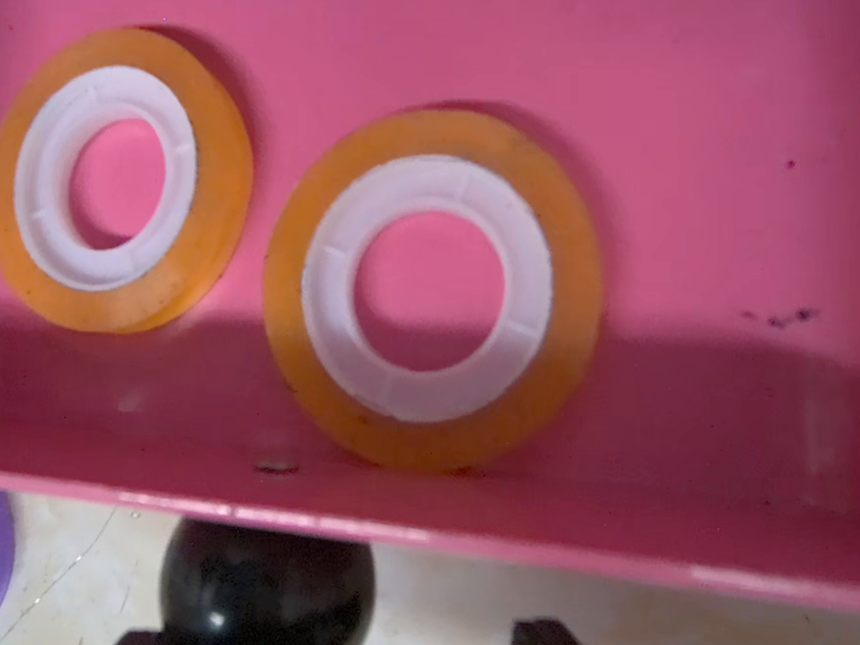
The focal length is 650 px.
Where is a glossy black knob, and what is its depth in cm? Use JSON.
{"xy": [267, 599], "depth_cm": 8.7}
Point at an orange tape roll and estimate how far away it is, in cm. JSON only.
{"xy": [125, 74], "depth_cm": 12.7}
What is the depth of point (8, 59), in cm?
14.0
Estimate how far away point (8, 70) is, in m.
0.140
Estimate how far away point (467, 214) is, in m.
0.107
